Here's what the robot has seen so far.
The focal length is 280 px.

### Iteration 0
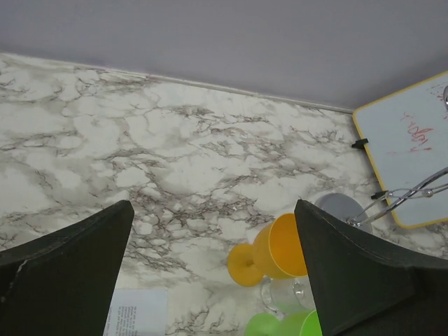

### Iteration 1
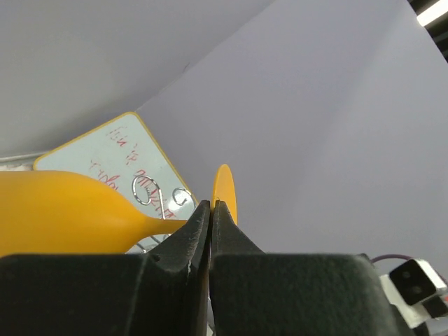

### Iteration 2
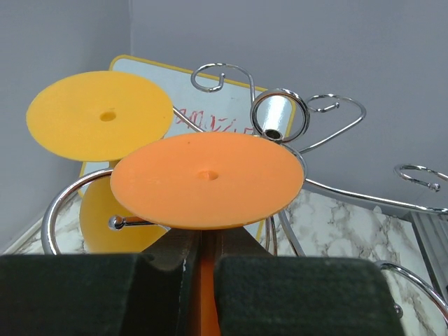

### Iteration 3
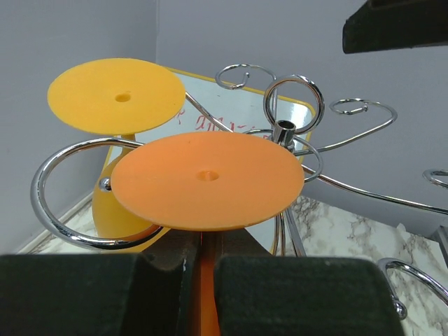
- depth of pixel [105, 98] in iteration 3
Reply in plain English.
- I'd say 14.9 centimetres.
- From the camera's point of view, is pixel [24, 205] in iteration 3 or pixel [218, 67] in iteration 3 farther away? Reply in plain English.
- I'd go with pixel [218, 67] in iteration 3.
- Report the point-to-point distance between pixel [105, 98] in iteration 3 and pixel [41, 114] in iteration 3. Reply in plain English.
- 32.9 centimetres or so.
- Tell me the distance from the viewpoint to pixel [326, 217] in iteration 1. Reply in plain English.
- Depth: 78.6 centimetres.
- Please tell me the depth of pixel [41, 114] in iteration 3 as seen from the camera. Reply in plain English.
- Approximately 40.1 centimetres.
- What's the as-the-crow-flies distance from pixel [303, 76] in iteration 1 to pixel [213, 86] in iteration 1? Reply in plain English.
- About 25.4 centimetres.
